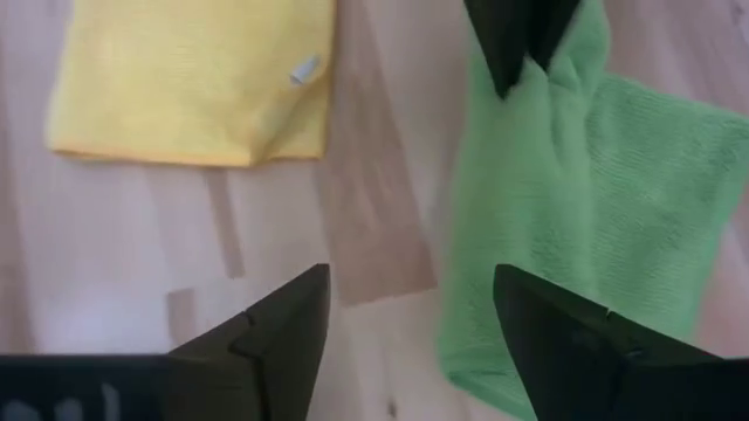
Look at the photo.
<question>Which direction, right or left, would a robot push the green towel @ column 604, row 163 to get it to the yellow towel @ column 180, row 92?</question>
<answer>left</answer>
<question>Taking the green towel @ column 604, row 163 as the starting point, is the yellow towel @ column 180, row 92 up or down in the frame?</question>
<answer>up</answer>
